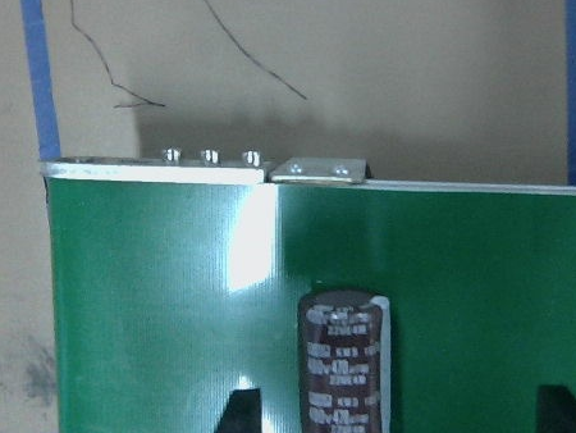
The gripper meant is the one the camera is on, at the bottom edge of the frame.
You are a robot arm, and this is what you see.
Measured against the claw, the capacitor lies left.
In the gripper's forward direction, the gap from the tips to the capacitor measures 4 cm.
